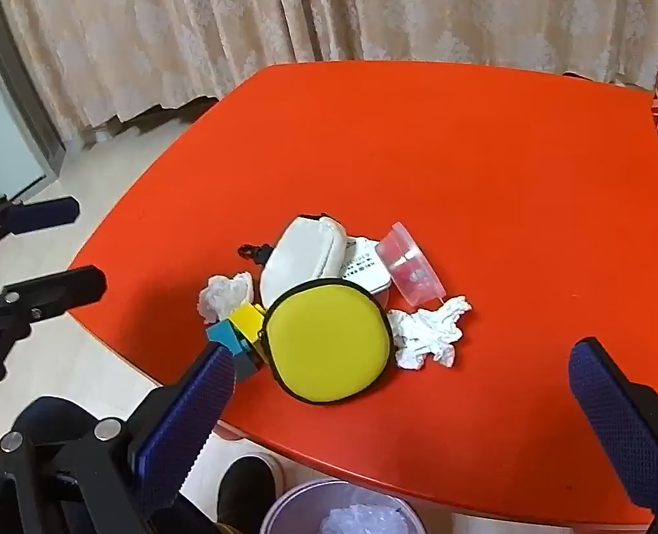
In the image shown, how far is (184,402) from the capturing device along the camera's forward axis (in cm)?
8.8

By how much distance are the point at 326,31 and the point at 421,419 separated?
1242 millimetres

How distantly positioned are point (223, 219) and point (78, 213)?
172mm

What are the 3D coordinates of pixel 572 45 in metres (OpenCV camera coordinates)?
(0.752, -0.704, 0.952)

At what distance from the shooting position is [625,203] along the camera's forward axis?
0.287m

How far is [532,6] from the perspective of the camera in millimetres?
888

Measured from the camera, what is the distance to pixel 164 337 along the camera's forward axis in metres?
0.321

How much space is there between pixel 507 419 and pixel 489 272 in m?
0.115

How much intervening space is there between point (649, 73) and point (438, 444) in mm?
1395

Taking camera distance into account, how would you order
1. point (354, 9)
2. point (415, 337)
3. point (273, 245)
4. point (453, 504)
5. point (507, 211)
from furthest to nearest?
point (354, 9), point (273, 245), point (507, 211), point (415, 337), point (453, 504)

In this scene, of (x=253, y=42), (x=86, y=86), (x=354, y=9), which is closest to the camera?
(x=354, y=9)

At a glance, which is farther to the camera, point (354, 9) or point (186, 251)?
point (354, 9)

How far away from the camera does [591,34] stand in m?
0.886

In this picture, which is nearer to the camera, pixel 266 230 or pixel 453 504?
pixel 453 504

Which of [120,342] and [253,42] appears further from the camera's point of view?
[253,42]

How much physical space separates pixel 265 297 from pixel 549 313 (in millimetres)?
206

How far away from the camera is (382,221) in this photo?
344 mm

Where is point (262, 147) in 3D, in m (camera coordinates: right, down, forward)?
(-0.084, -0.142, 0.467)

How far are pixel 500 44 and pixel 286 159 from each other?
40.06 inches

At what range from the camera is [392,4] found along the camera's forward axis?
1.028 m

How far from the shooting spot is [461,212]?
32.9 centimetres

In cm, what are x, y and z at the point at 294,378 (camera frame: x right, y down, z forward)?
(-2.2, 6.6, 23.5)

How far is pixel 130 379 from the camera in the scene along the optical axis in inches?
35.06
